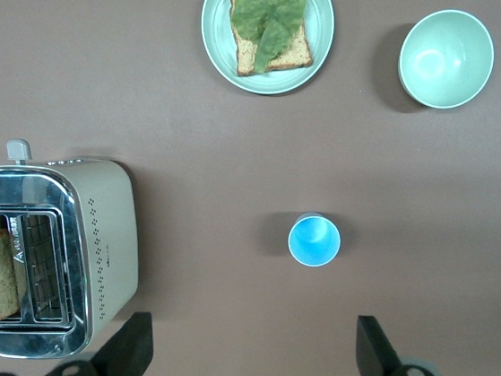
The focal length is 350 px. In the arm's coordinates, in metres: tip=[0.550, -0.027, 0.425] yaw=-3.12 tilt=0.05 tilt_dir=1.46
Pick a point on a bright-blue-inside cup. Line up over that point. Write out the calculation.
Bright-blue-inside cup: at (313, 237)
Spot straight below the gripper: (272, 203)
Offset right in the image ≈ 0.067 m
Offset up in the image ≈ -0.056 m
Image right, in the arm's axes = (cos(yaw), sin(yaw)) = (cos(-3.12), sin(-3.12)) = (-1.000, -0.022)
Image up, in the arm's axes = (-sin(yaw), cos(yaw)) = (0.022, -1.000)
Move = offset right * image right + offset up * image up = 0.067 * (-1.000, -0.022) + (-0.056) * (0.022, -1.000) = (-0.068, 0.055) m
New position = tip + move = (0.550, -0.027) + (-0.068, 0.055) = (0.482, 0.028) m
Length of the move = sqrt((-0.068)^2 + 0.055^2) = 0.087 m
Lined up already (within 0.02 m)? 0.087 >= 0.02, so no
